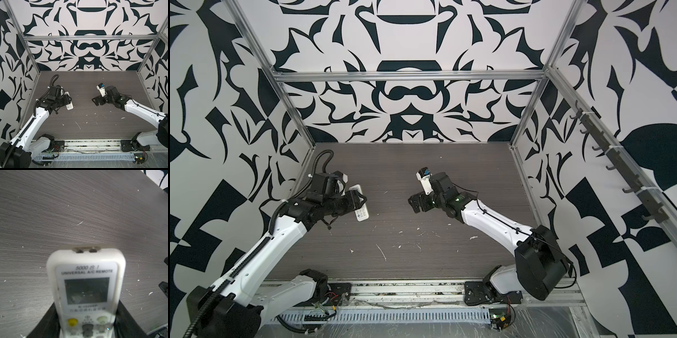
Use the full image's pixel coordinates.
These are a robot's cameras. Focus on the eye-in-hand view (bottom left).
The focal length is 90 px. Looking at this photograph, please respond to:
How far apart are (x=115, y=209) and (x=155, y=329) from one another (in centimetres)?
55.1

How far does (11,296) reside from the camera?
0.208 m

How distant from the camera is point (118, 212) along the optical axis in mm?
360

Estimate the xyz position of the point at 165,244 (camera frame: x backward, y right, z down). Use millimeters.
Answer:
(-533, 478, -53)

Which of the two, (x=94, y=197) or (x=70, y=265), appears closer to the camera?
(x=70, y=265)

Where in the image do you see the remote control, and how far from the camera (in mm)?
(86, 289), 64 mm

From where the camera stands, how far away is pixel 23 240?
8.58 inches

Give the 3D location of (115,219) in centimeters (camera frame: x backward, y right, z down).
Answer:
(-35.3, 12.2, -12.4)

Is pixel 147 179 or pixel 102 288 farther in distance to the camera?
pixel 147 179

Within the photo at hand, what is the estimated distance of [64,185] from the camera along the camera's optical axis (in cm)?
26.4

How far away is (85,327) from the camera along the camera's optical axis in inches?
3.11

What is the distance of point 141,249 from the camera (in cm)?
42.2

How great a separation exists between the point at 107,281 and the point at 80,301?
2.3cm

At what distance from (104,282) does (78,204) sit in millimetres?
274

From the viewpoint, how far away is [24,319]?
0.717 feet

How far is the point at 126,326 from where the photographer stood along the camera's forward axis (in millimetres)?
62

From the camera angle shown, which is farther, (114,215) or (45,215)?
(114,215)

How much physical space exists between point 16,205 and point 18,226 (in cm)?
4.3
